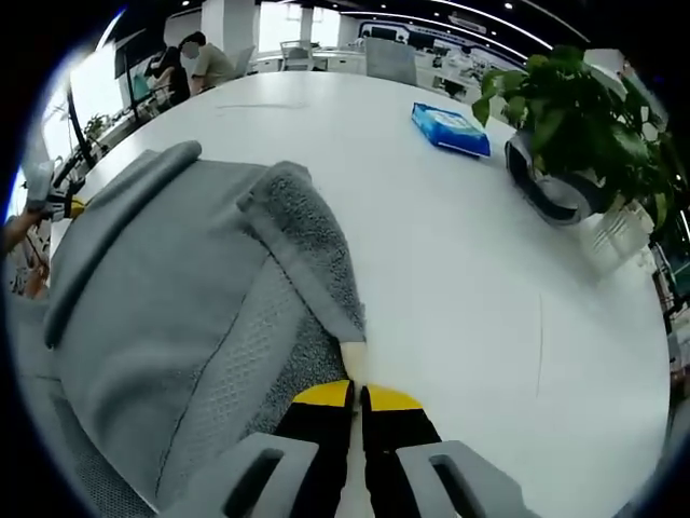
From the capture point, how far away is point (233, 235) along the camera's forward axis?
0.16 metres

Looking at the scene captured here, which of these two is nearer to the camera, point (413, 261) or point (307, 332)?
point (307, 332)

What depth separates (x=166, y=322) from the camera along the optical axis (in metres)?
0.11

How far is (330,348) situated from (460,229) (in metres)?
0.16

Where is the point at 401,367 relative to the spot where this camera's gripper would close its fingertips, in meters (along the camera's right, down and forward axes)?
(0.017, -0.001, -0.002)

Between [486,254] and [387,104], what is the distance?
1.489ft

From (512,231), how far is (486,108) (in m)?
0.28

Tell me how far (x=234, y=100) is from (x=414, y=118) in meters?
0.49

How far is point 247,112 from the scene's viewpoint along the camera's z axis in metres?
0.35

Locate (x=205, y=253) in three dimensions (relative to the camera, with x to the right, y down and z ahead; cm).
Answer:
(-11.4, -1.8, 14.8)

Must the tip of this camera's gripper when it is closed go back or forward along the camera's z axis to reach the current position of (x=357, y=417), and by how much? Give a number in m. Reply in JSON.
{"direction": "back", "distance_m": 0.025}

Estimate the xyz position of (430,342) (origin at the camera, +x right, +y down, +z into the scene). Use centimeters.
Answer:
(4.9, 4.3, 13.6)

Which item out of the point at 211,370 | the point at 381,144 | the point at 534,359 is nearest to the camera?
the point at 211,370

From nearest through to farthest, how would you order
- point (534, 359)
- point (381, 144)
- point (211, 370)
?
point (211, 370) < point (534, 359) < point (381, 144)

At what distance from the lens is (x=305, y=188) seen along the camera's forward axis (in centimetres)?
14.9

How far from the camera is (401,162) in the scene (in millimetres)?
252

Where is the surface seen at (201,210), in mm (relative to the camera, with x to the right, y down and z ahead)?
(-141, -60, 169)

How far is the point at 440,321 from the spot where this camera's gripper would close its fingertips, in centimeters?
5.6

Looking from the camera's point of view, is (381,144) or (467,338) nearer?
(467,338)

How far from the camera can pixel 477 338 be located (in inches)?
5.48

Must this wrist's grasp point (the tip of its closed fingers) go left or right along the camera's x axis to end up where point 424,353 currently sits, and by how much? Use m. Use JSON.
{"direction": "right", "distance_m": 0.032}

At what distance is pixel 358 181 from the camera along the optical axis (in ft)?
0.72

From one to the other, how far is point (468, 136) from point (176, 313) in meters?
0.42

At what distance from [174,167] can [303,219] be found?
0.719ft

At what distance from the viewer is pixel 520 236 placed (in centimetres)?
20.5

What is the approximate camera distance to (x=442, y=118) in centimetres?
31.3
